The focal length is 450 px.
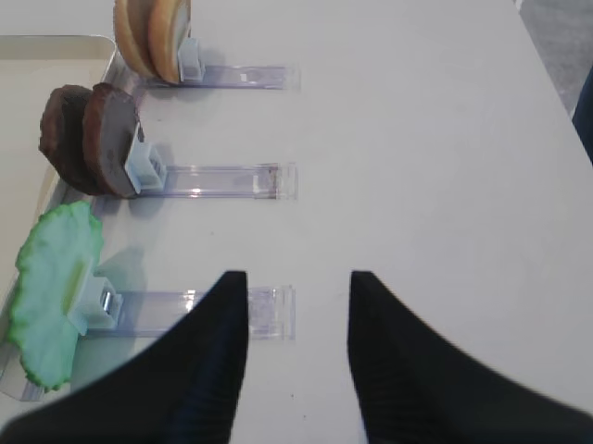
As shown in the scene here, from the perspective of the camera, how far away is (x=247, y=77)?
0.503 meters

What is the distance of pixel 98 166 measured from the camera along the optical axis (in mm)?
330

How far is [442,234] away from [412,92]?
0.184 metres

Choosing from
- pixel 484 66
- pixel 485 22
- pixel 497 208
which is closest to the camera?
pixel 497 208

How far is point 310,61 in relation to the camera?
20.52 inches

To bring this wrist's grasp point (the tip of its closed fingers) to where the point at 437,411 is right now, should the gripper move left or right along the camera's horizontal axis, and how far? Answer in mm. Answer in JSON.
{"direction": "right", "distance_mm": 18}

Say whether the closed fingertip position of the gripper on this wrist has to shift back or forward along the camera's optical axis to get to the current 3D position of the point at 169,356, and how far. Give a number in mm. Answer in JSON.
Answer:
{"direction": "back", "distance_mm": 46}

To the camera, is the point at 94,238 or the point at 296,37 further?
the point at 296,37

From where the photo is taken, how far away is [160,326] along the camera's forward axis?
329 millimetres

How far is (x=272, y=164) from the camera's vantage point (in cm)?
42.5

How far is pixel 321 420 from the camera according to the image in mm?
292

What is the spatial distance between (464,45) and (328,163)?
0.252 meters

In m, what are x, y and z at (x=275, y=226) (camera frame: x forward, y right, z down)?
(0.382, -0.020, 0.015)

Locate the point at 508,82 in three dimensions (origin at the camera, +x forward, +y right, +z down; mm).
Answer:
(496, 227, -136)

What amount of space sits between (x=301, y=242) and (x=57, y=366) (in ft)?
0.620

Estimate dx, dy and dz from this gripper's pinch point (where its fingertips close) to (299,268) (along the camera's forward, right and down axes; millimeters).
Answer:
(236, 1, 23)

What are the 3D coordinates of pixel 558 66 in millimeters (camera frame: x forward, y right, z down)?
(1883, 1069, -587)

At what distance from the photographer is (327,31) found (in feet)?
1.831

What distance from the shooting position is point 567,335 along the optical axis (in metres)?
0.326

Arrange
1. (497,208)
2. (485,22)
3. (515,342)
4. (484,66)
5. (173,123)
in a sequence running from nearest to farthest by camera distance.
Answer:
(515,342) → (497,208) → (173,123) → (484,66) → (485,22)

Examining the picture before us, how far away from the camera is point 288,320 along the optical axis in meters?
0.332

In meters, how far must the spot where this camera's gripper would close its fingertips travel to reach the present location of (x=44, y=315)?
0.201

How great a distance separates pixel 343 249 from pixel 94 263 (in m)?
0.187

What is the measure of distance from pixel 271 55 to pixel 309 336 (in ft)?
1.119

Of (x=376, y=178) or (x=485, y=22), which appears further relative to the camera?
(x=485, y=22)

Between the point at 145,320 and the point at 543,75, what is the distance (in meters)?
0.477

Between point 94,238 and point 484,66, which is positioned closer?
point 94,238
